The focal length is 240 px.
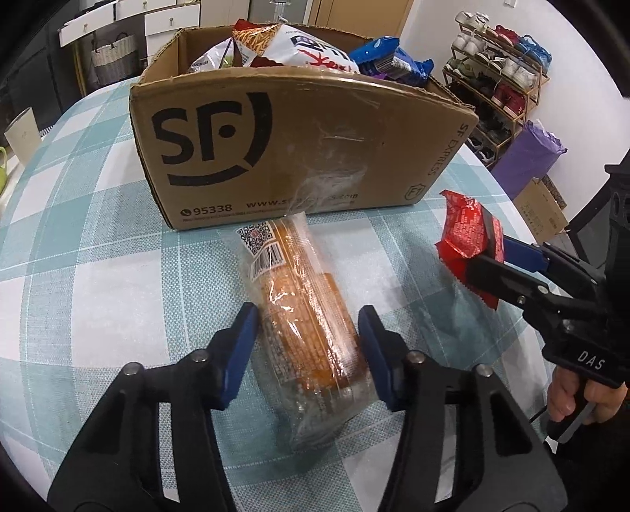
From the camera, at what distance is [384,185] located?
18.4 cm

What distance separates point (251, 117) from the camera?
0.10 meters

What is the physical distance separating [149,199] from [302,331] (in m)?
0.18

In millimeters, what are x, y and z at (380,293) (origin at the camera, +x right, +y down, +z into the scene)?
(58, 38, 188)

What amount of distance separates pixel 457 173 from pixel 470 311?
9.25 inches

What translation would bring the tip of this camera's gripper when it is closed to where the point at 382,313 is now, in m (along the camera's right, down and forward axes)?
(0.058, 0.017, 0.048)

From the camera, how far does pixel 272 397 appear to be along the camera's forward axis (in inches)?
5.17

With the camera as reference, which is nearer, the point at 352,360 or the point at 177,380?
the point at 177,380

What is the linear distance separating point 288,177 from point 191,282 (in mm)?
100

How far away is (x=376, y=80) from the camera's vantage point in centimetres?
10.2

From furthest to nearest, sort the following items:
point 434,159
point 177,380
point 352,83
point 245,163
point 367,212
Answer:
point 367,212 > point 434,159 > point 245,163 > point 352,83 > point 177,380

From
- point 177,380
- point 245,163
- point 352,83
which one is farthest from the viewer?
point 245,163

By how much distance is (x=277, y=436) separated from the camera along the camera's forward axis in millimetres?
118

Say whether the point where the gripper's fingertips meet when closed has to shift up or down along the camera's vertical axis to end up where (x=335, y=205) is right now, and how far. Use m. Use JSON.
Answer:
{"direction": "up", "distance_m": 0.068}

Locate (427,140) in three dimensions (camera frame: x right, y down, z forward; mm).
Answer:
(84, -76, 146)

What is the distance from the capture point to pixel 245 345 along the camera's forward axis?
0.322 feet

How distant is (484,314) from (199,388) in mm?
255

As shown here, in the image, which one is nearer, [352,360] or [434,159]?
[352,360]

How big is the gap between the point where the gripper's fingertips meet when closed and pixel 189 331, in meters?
0.08

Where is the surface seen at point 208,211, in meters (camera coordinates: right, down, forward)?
(-0.067, -0.024, 0.153)

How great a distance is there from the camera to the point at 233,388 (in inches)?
2.90

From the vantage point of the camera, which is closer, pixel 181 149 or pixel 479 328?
pixel 181 149

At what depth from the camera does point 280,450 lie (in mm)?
112

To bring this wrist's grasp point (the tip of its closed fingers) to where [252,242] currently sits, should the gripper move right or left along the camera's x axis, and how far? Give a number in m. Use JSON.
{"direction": "left", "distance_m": 0.033}

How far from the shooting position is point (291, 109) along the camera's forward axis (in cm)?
10.4

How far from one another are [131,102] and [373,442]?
24.0 cm

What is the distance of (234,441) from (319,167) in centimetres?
18.3
